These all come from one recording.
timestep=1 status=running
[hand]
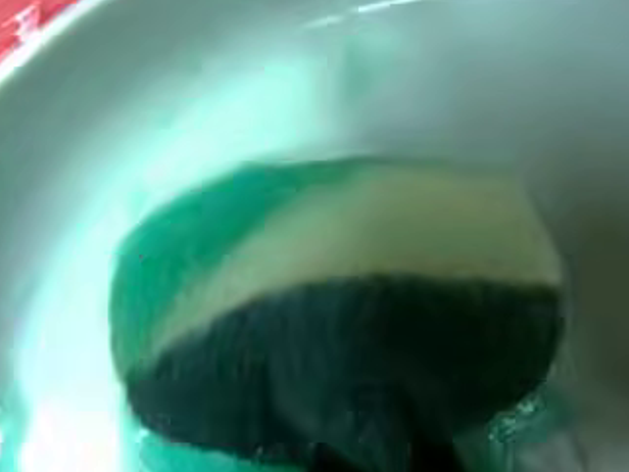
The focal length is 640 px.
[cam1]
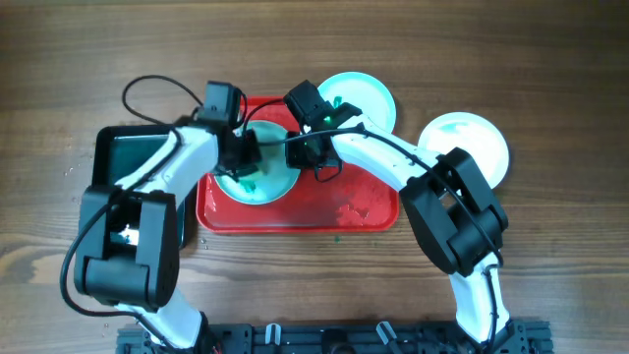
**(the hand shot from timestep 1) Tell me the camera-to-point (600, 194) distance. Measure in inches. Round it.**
4 in.

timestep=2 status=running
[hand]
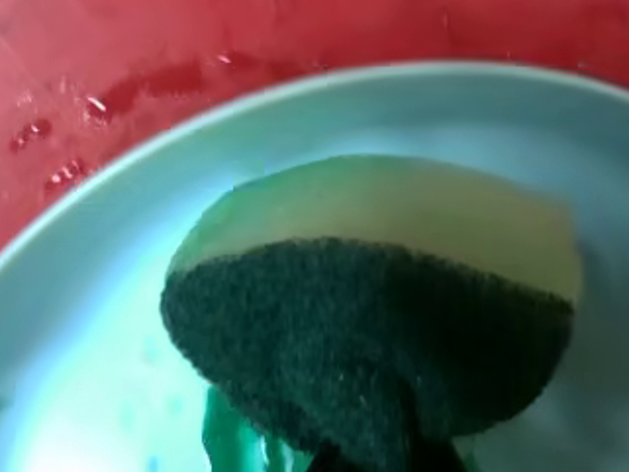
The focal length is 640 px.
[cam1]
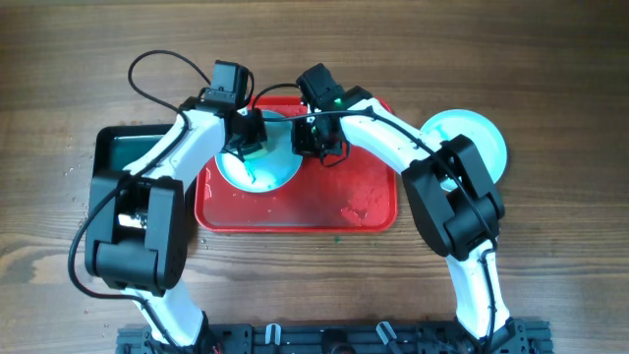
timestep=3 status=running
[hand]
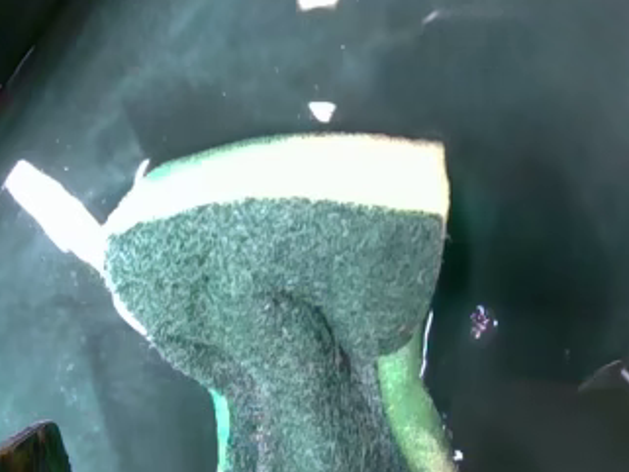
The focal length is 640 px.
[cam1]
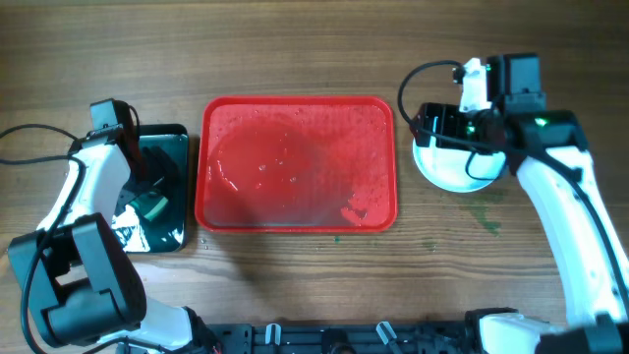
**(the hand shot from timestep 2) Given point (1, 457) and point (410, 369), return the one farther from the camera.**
Point (1, 457).

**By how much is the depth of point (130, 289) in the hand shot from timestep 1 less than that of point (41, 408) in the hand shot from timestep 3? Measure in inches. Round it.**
2 in.

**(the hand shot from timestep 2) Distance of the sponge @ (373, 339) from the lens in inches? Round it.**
3 in.

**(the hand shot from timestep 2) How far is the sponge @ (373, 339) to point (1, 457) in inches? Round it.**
3 in.

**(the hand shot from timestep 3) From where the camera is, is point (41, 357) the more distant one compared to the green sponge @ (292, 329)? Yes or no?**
Yes.

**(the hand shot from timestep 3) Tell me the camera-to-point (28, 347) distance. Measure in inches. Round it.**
6 in.

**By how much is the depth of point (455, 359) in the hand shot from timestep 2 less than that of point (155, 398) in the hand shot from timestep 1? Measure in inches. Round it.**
1 in.

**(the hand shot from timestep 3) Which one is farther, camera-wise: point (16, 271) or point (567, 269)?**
Point (16, 271).

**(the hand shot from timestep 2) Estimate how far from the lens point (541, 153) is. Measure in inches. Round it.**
4 in.

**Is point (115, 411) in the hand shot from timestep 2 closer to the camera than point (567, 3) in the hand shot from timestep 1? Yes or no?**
No.

